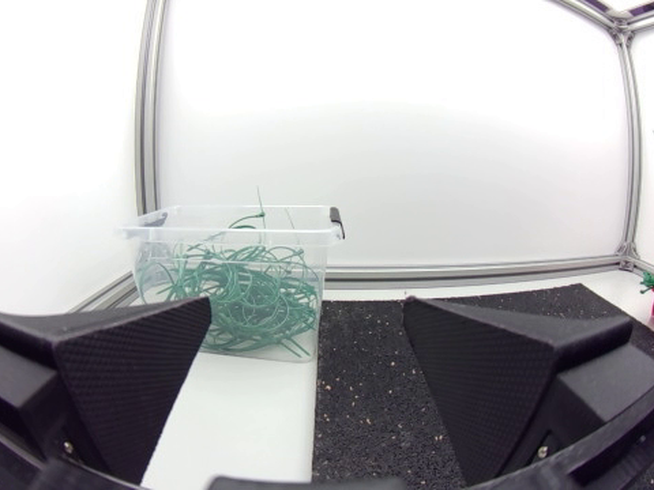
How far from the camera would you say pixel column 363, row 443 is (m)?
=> 0.233 m
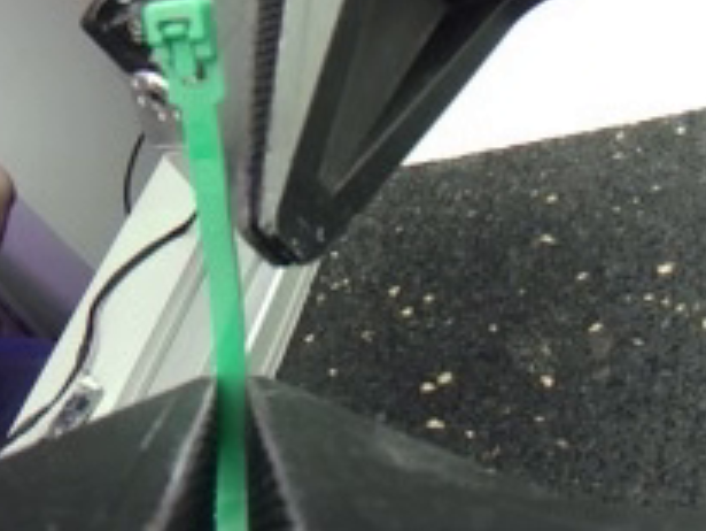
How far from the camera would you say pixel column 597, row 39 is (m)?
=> 0.453 m
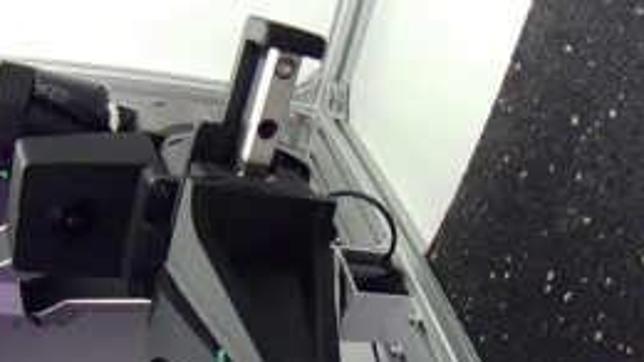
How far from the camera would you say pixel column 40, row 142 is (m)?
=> 0.182 m
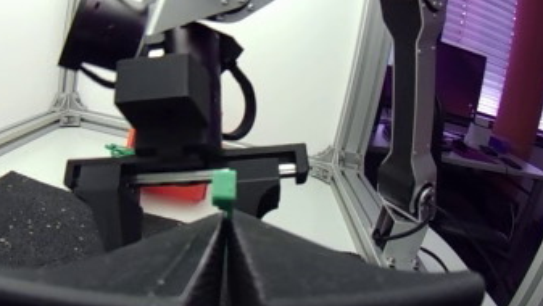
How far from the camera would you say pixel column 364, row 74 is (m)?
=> 0.823 m
